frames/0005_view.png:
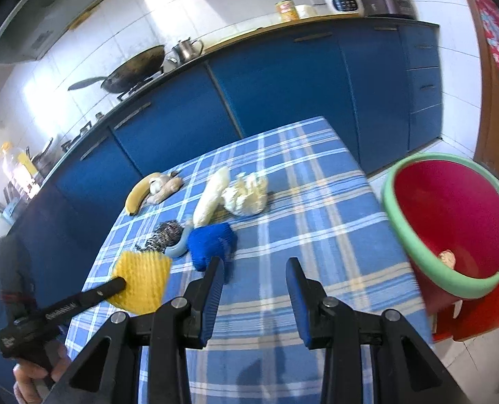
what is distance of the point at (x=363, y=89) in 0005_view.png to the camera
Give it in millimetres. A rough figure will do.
approx. 659 mm
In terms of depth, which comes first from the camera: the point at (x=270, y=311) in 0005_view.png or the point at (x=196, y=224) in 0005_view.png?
the point at (x=270, y=311) in 0005_view.png
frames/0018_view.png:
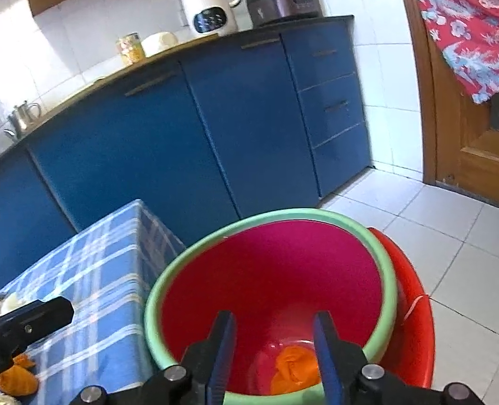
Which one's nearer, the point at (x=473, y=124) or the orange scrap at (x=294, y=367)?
the orange scrap at (x=294, y=367)
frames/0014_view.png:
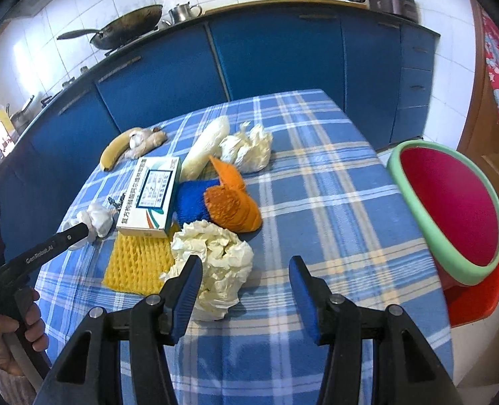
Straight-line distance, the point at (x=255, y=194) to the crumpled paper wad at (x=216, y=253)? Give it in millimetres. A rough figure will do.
approx. 94 mm
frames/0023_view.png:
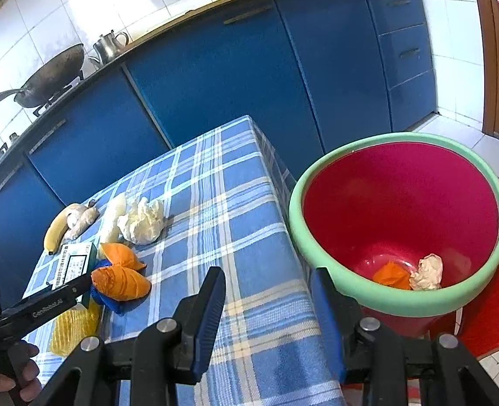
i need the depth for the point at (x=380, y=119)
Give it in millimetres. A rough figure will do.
approx. 982 mm
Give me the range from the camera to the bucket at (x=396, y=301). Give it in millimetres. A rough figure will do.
approx. 170 mm
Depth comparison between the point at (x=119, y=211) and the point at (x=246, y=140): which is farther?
the point at (x=246, y=140)
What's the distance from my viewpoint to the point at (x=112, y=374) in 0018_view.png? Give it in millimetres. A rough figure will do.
approx. 198 mm
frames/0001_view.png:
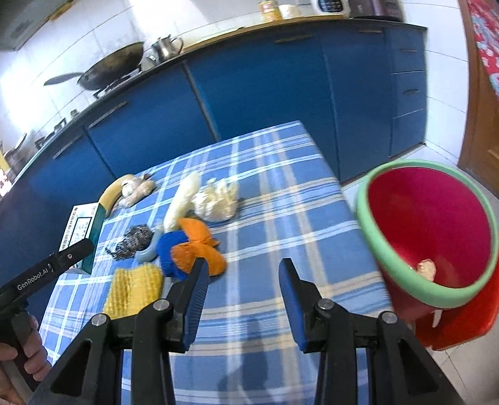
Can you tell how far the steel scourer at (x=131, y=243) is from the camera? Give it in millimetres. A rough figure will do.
approx. 260 mm
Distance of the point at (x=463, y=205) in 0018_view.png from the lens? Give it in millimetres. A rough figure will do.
approx. 951 mm
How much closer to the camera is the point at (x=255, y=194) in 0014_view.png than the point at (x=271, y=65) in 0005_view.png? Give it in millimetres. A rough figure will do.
354 mm
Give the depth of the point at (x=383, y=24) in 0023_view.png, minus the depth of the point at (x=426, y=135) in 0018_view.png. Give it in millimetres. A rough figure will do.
-257 mm
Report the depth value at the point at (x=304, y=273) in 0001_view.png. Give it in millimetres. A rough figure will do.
approx. 195 mm
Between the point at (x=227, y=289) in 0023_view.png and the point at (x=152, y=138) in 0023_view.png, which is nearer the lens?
the point at (x=227, y=289) in 0023_view.png
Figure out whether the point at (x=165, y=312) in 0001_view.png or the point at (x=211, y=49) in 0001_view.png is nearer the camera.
the point at (x=165, y=312) in 0001_view.png
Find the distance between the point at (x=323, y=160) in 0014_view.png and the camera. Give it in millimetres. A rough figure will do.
approx. 225 mm
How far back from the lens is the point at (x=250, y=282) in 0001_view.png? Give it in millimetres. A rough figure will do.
approx. 205 mm
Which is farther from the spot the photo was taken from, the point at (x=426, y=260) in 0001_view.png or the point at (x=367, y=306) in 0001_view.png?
the point at (x=426, y=260) in 0001_view.png
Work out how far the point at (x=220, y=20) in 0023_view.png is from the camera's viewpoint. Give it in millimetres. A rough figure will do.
approx. 602 mm
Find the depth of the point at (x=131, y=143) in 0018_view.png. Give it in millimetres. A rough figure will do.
approx. 723 mm
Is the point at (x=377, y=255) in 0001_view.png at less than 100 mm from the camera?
nope
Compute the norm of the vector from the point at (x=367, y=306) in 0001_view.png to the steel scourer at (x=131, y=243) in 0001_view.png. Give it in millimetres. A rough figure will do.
approx. 287 mm
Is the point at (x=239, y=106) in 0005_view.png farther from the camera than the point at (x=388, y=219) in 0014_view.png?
yep
